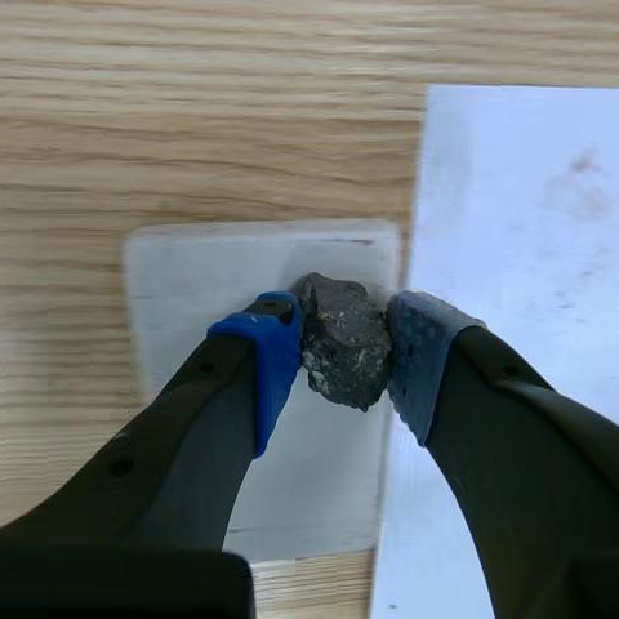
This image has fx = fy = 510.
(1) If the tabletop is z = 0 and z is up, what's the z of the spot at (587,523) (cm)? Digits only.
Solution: 7.1
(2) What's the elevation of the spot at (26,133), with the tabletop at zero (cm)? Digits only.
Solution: 0.0
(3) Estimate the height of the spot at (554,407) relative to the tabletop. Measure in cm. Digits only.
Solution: 5.4
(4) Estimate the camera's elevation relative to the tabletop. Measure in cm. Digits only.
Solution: 12.2
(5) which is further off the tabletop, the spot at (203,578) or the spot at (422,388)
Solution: spot at (203,578)
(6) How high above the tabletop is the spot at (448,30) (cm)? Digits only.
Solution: 0.0
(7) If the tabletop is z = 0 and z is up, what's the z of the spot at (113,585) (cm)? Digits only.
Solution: 8.6
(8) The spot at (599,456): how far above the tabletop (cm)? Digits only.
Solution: 6.7
